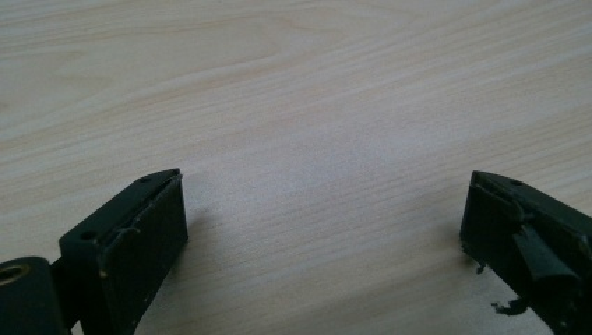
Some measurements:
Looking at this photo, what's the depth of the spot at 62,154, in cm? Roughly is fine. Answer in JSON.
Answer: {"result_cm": 12}
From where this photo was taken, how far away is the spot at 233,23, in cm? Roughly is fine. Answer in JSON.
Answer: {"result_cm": 15}
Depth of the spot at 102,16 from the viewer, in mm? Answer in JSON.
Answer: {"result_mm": 156}
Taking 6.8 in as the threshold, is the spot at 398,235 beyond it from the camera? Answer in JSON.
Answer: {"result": false}
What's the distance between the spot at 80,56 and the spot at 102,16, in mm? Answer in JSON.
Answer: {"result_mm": 28}
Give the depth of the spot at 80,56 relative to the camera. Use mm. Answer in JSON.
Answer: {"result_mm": 144}
